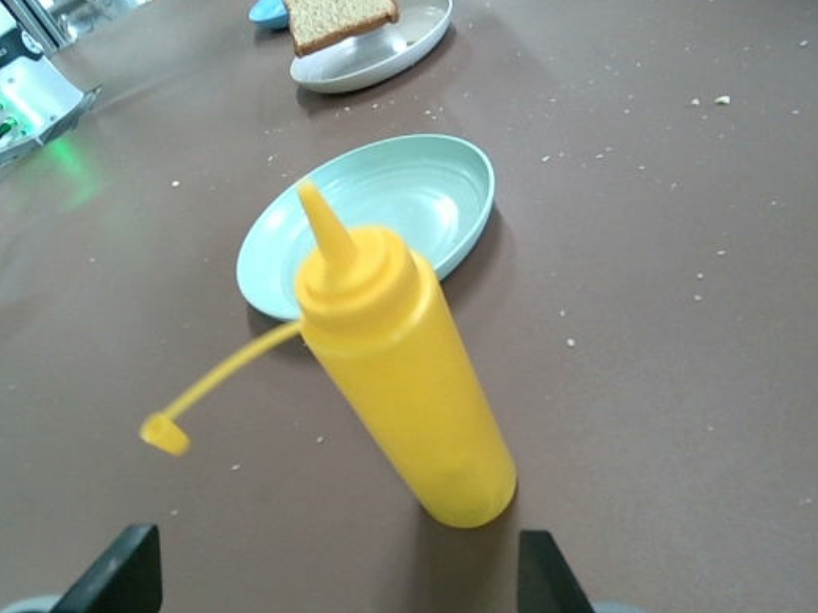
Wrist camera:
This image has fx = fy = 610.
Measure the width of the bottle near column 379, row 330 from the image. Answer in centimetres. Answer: 4.5 centimetres
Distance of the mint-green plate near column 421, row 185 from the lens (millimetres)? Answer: 473 millimetres
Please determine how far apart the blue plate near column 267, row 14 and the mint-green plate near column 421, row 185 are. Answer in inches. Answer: 25.1 inches
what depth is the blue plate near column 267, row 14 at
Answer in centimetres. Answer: 94.5 centimetres
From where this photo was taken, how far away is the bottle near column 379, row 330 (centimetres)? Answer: 18.1 centimetres
